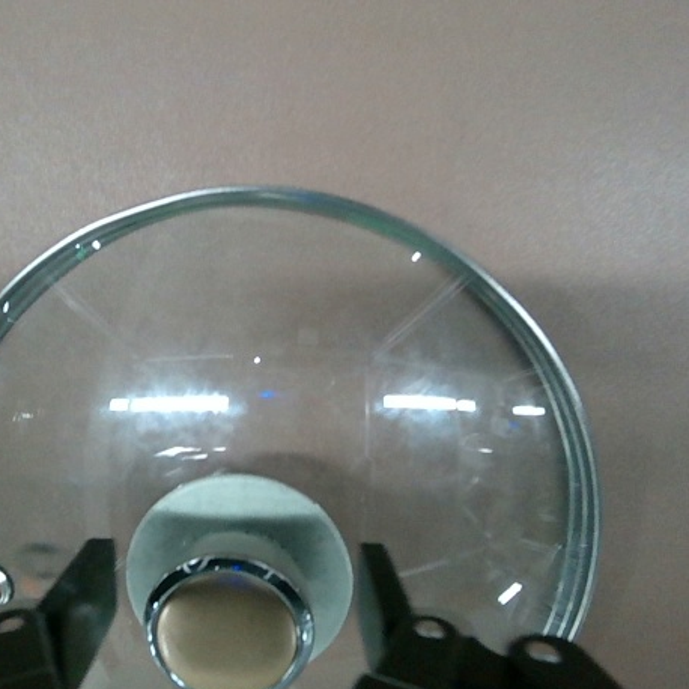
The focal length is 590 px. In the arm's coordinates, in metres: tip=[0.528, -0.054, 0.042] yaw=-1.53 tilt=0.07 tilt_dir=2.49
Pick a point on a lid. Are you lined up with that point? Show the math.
Lid: pixel (286, 337)
Spot straight below the gripper: (235, 588)
Gap right in the image ~ 0.015 m
Gap up in the image ~ 0.066 m
Image right, in the arm's axes = (cos(yaw), sin(yaw)) = (cos(-1.53), sin(-1.53)) = (0.041, -0.999)
Image up, in the arm's axes = (-sin(yaw), cos(yaw)) = (0.999, 0.041)
Move = gap right * image right + gap up * image up = 0.015 * (0.041, -0.999) + 0.066 * (0.999, 0.041) = (0.067, -0.012) m
Target = tip + move = (0.528, -0.054) + (0.067, -0.012) = (0.595, -0.066) m
Length of the move = sqrt(0.067**2 + (-0.012)**2) = 0.068 m
Lined up (within 0.02 m)? 0.068 >= 0.02, so no
